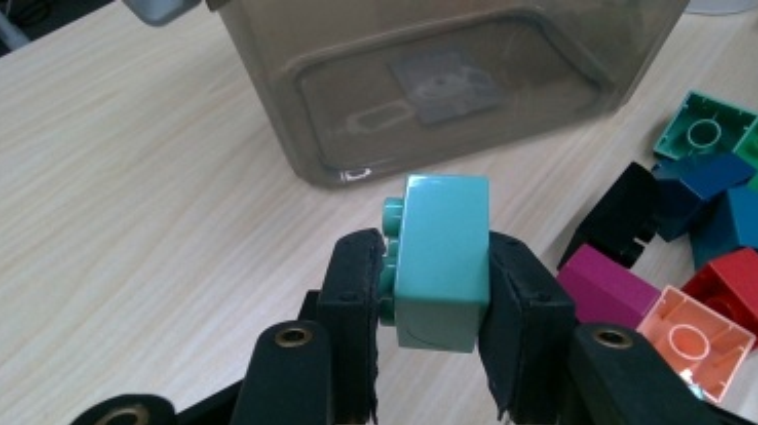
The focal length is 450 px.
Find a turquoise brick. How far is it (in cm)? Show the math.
Position in the image: (436, 220)
Opposite edges: (434, 175), (434, 348)
Span in the image = 348 - 175 = 173 px
True span ≈ 4.2 cm
Distance = focal length * true span / span in the image = 450 * 4.2 / 173 = 10.9 cm
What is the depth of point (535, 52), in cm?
19.3
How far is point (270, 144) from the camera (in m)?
0.259
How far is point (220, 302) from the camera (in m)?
0.203
